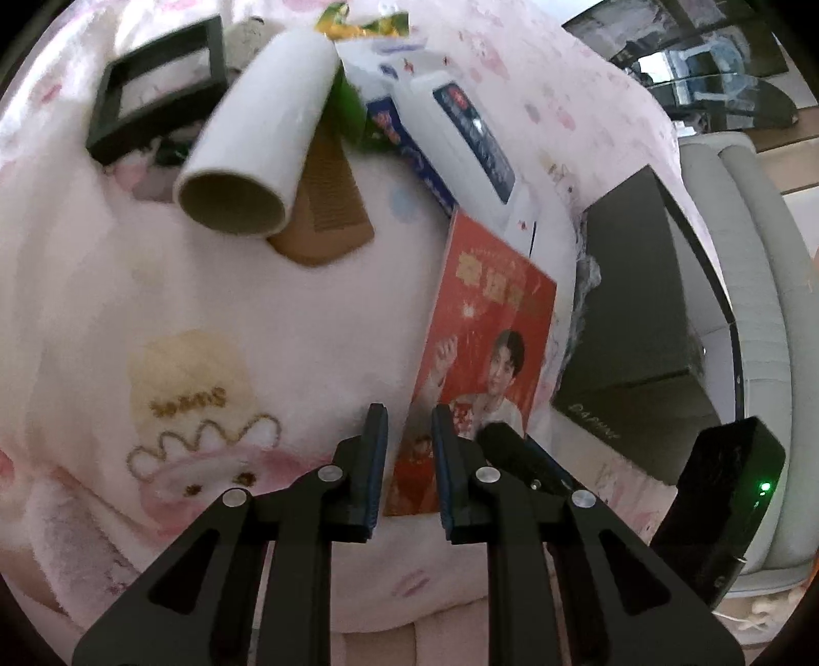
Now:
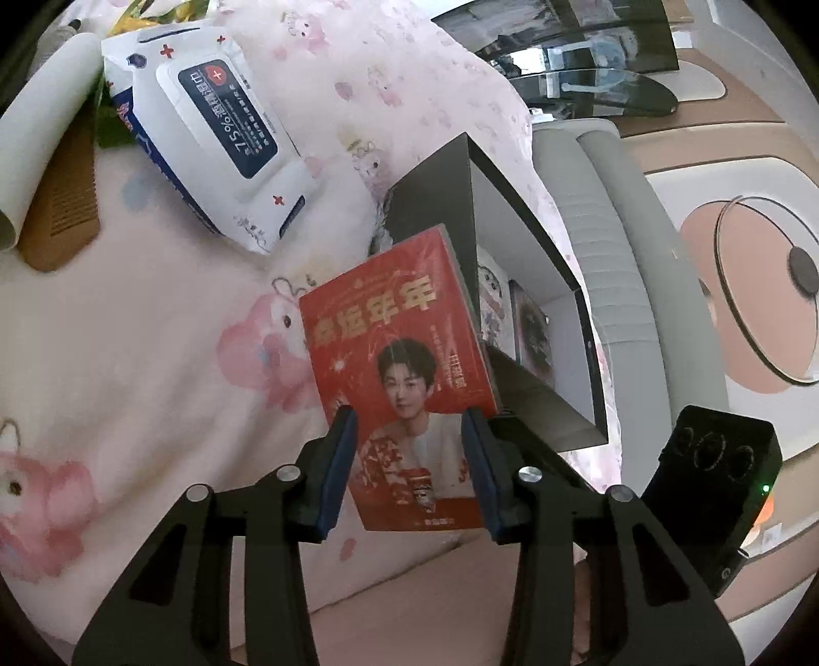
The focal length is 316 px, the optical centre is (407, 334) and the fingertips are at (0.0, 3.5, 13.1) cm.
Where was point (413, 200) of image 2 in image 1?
[611, 234]
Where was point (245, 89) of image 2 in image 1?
[480, 114]
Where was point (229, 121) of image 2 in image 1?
[483, 147]
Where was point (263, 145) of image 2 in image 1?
[507, 172]
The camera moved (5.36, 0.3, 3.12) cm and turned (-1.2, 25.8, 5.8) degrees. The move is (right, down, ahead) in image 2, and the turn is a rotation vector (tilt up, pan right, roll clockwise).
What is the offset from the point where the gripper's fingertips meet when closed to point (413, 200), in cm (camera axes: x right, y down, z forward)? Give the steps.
In image 1: (611, 234)
Lens distortion: too large to triangulate
Estimated depth: about 25.3 cm
Right of the camera: about 0.6 cm
Down from the camera: about -11.4 cm
From the fingertips = (right, down, depth) - fingertips = (0.6, -11.4, 25.3) - (0.0, 3.5, 13.1) = (0.6, -14.9, 12.2) cm
Between the fingers? no
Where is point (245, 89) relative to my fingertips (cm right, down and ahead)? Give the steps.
In image 1: (480, 114)
Lens distortion: too large to triangulate
Estimated depth: about 12.2 cm
Right of the camera: about -9.3 cm
Down from the camera: about -14.1 cm
From the fingertips = (right, down, depth) - fingertips = (-9.3, -14.1, 12.2) - (0.0, 3.5, 13.1) = (-9.3, -17.6, -0.9) cm
Between the fingers? no
